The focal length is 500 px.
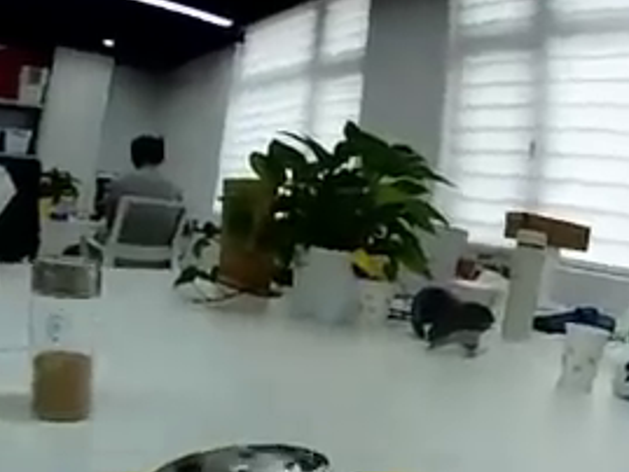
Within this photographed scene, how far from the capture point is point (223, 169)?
171.13 inches

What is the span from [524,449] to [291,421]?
0.220 m

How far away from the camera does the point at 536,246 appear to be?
93.4 cm

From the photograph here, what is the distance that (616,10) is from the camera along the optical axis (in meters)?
1.886

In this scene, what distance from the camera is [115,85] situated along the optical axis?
5.030m

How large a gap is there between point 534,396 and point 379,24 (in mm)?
2914

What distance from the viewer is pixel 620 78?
189.2 centimetres

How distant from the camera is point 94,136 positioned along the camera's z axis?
4.813m

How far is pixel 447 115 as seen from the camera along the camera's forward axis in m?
2.620

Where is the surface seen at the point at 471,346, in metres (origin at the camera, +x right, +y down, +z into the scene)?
(0.262, 0.179, 0.771)

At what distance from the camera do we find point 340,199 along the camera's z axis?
0.847 m

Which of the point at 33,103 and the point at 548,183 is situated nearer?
the point at 548,183

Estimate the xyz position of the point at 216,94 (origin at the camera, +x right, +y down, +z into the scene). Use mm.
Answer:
(-930, -1386, 4579)

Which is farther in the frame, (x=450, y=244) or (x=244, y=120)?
(x=244, y=120)

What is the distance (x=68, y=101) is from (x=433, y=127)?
12.723ft

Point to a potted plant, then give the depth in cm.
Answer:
(347, 209), 84.8 cm

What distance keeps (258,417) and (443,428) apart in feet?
0.581
